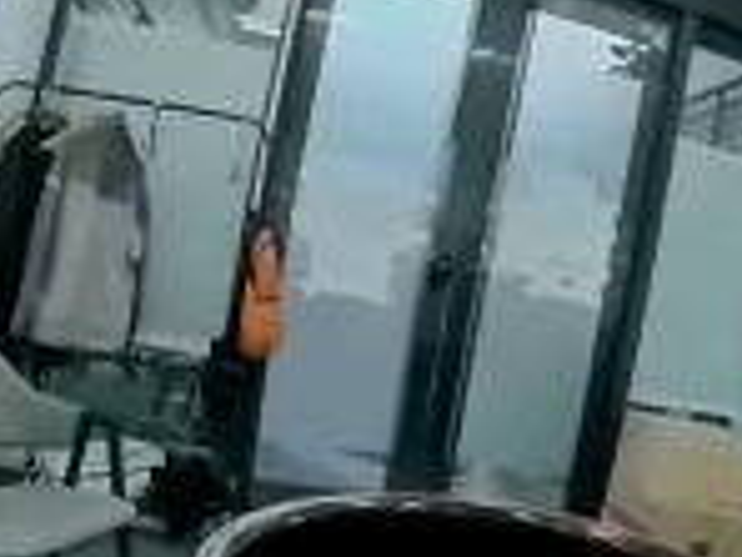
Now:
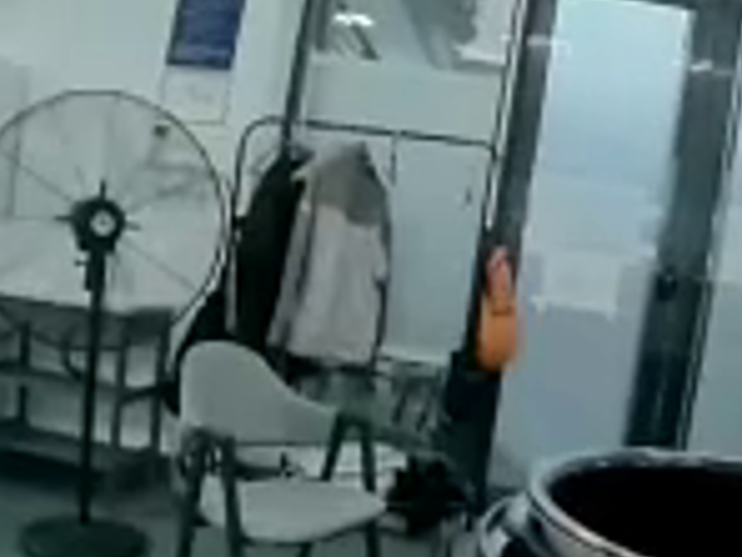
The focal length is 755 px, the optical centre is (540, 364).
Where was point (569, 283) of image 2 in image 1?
[338, 269]
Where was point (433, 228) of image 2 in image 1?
[195, 207]
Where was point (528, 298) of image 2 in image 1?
[295, 284]
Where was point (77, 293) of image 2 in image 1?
out of view
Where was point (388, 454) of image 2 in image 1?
[143, 450]
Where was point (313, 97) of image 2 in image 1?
[70, 61]
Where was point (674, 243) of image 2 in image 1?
[448, 230]
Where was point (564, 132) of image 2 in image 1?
[338, 112]
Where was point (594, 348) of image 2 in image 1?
[363, 337]
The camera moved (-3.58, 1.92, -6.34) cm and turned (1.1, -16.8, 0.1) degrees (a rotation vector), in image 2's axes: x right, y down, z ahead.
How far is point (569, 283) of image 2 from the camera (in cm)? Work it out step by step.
Match in image 1: (338, 269)
Lens distortion: small
Without the rotation = (338, 269) rotated by (-1.1, 16.8, -0.1) degrees = (564, 287)
Shift in x = 564 - 569 = -5 px, too small to triangulate
Depth ≈ 322.3 cm
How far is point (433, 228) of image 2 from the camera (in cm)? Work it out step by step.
Match in image 1: (195, 207)
Lens distortion: too large to triangulate
Depth ≈ 309.0 cm
